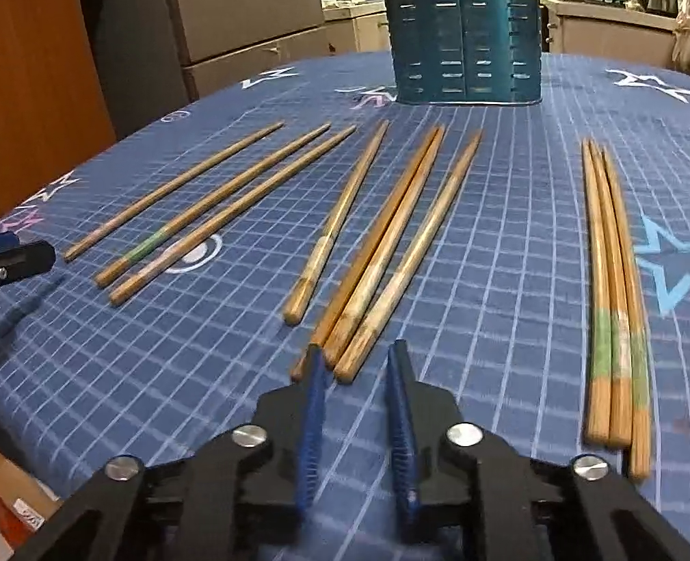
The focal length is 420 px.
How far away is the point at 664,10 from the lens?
98.0 cm

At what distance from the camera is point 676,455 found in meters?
0.086

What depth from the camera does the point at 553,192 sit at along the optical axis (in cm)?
21.0

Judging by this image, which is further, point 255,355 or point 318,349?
point 255,355

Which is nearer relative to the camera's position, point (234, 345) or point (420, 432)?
point (420, 432)

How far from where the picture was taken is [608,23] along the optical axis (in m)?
1.053

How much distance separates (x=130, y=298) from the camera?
0.189 meters

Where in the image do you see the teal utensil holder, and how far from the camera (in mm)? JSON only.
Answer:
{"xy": [461, 32], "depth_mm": 320}

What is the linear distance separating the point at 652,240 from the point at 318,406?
170 millimetres

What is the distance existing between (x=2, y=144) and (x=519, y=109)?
3.081ft

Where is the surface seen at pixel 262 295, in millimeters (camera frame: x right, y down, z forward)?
(-35, 6, 177)

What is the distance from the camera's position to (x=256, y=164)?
0.289 metres

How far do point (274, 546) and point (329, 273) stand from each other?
117 mm

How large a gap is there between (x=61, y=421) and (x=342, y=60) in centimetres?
70.9

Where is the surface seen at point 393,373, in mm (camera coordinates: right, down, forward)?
(13, 26, 114)

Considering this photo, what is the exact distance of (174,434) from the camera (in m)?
0.123

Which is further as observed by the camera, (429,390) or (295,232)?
(295,232)

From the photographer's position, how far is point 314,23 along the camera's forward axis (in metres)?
1.087
